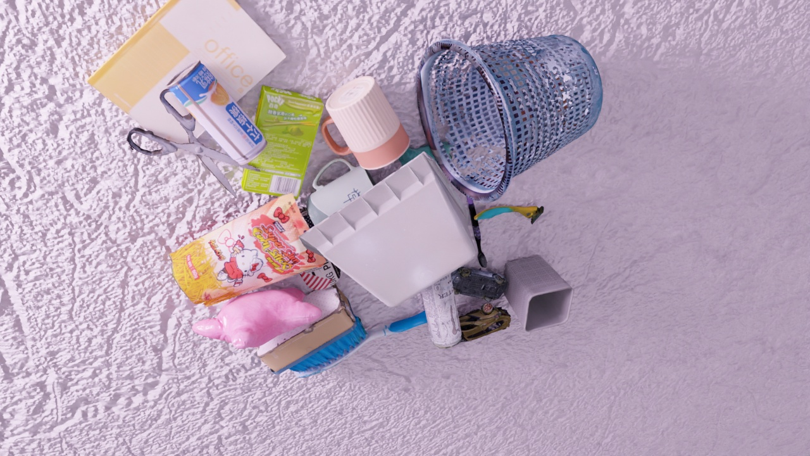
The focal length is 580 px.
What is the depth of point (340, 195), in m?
0.840
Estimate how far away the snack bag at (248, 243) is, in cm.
87.7
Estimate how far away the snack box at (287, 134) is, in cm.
83.1
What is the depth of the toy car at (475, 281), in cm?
108.7
